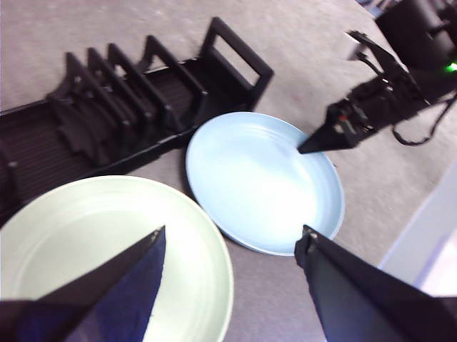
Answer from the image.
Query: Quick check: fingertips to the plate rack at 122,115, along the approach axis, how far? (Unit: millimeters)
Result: About 193 mm
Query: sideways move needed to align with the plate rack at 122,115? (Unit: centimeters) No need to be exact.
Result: Left: 10 cm
